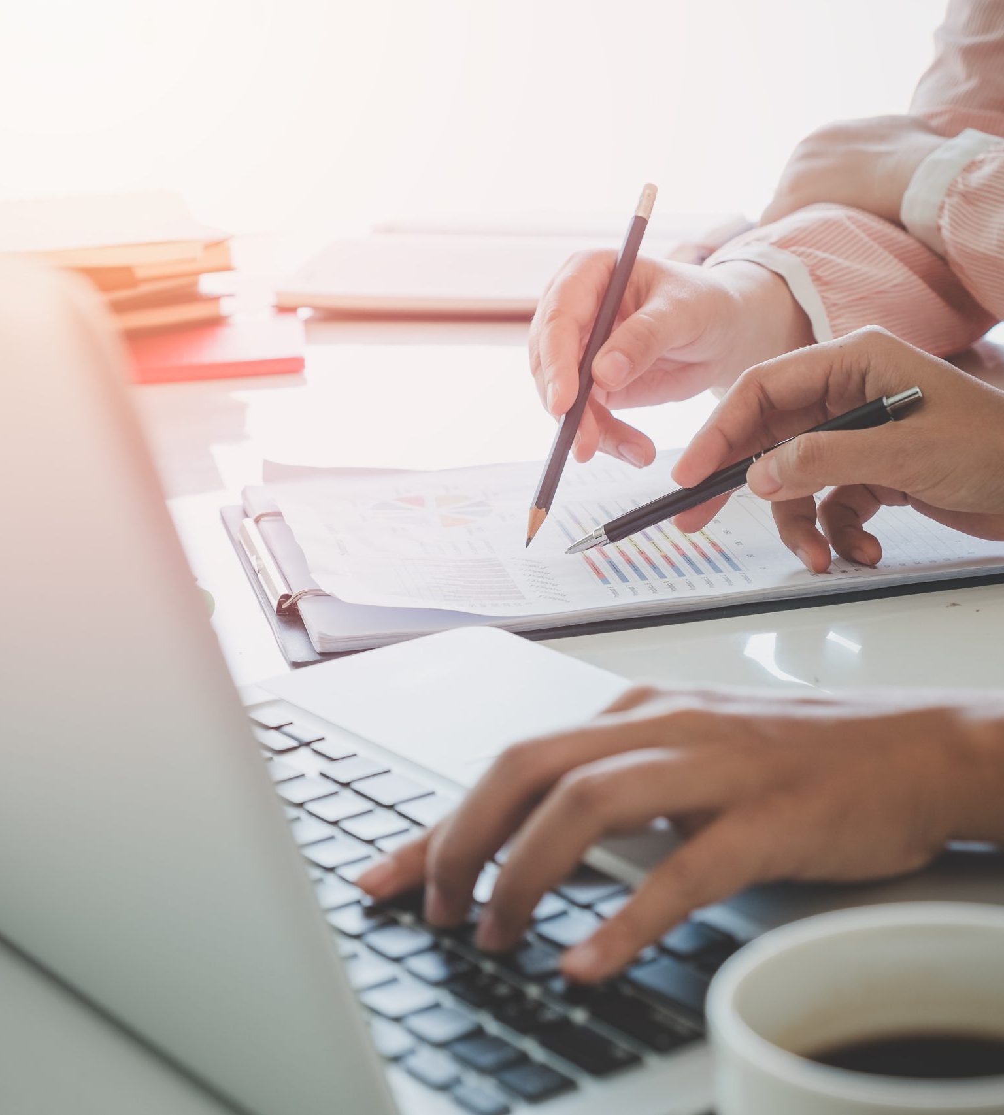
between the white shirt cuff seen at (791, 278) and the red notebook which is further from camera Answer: the red notebook
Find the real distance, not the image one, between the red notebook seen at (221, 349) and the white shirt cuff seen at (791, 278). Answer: 37.4 centimeters
